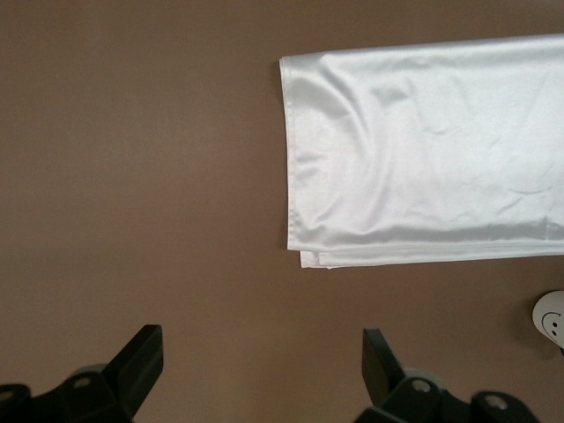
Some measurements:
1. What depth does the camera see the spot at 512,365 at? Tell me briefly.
Seen from the camera, the spot at 512,365 lies at a depth of 0.621 metres.
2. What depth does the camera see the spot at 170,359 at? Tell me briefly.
Seen from the camera, the spot at 170,359 lies at a depth of 0.638 metres.
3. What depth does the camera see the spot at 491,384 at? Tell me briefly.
Seen from the camera, the spot at 491,384 lies at a depth of 0.629 metres.
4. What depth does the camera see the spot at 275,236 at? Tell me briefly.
Seen from the camera, the spot at 275,236 lies at a depth of 0.594 metres.
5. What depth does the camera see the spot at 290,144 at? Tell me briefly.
Seen from the camera, the spot at 290,144 lies at a depth of 0.567 metres.
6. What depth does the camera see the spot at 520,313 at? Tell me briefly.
Seen from the camera, the spot at 520,313 lies at a depth of 0.604 metres.
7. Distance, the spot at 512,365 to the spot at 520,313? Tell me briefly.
The real-world distance between the spot at 512,365 and the spot at 520,313 is approximately 0.102 metres.
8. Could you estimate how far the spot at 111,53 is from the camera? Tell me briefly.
The spot at 111,53 lies at roughly 0.552 metres from the camera.
